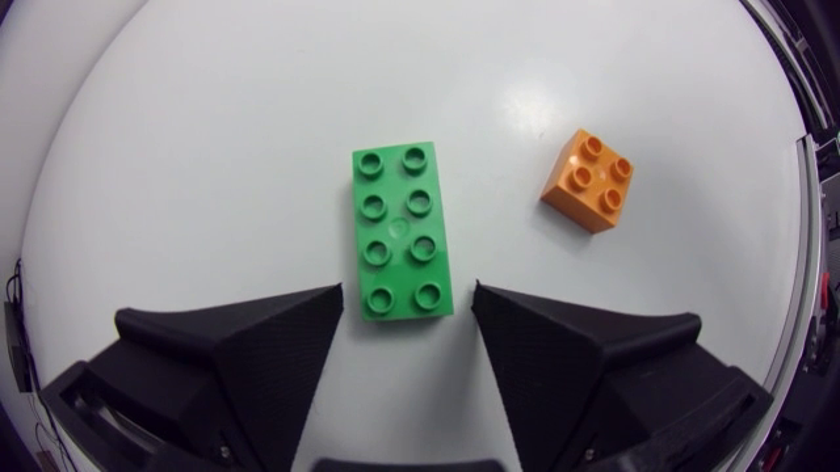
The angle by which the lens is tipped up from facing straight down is 8°.
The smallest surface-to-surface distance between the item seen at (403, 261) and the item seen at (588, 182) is 4.2 centimeters.
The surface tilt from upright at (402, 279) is 88°.
